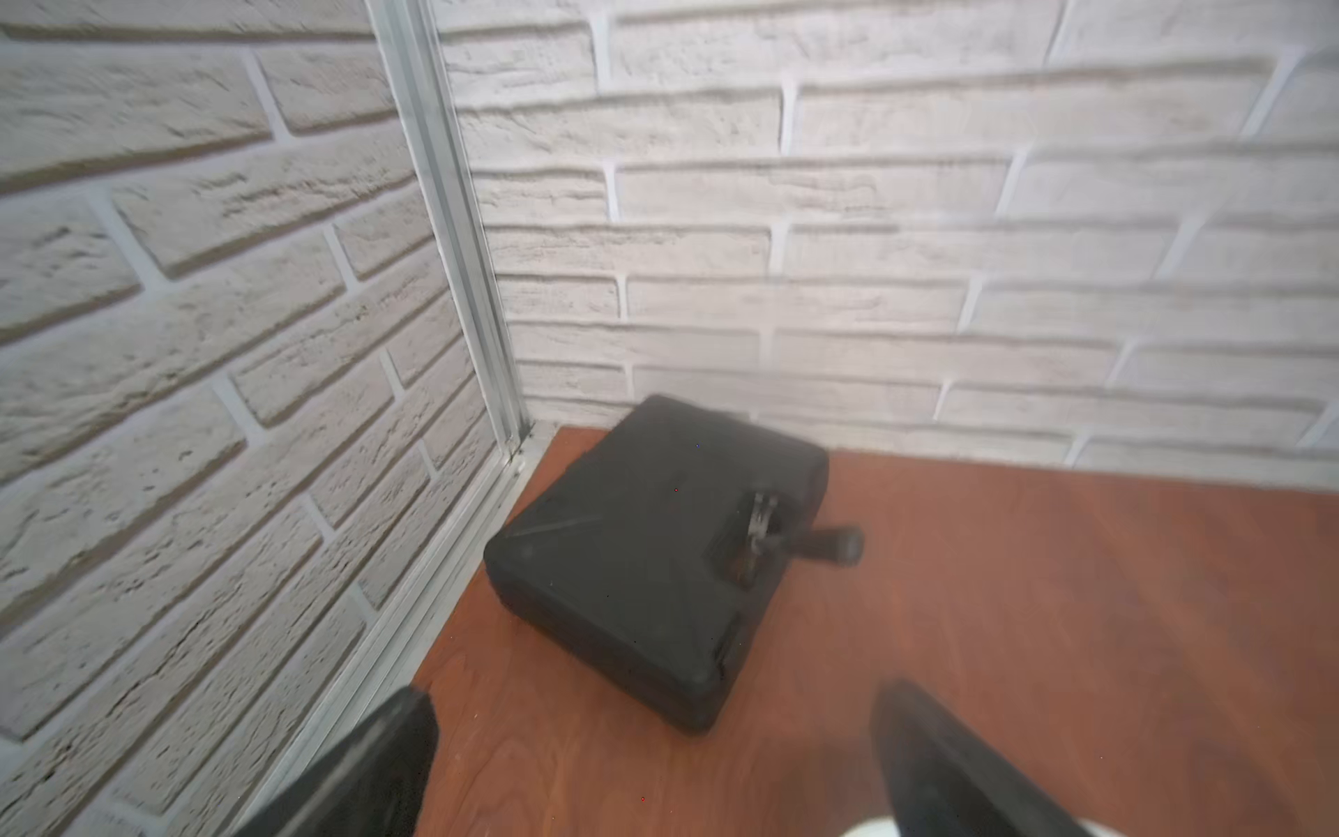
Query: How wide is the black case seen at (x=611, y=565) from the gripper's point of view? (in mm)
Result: around 179 millimetres
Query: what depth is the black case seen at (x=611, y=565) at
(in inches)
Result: around 12.2 inches
